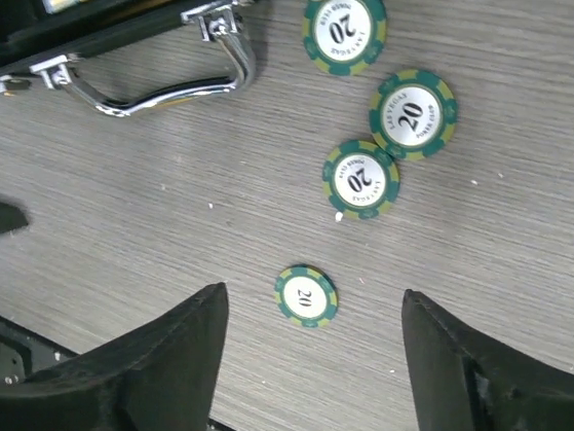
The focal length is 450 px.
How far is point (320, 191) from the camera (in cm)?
23.5
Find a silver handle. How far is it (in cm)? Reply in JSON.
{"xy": [223, 30], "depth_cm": 19.0}
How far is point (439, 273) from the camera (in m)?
0.227
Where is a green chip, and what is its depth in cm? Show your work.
Pixel: (413, 103)
Endpoints: (381, 146), (445, 82)
Size in the image = √((445 - 381)² + (146 - 82)²) = 91 px
Actual size ≈ 3.9 cm
Distance = focal length × actual size / size in the image = 450 × 3.9 / 91 = 19.3 cm
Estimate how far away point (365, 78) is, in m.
0.206
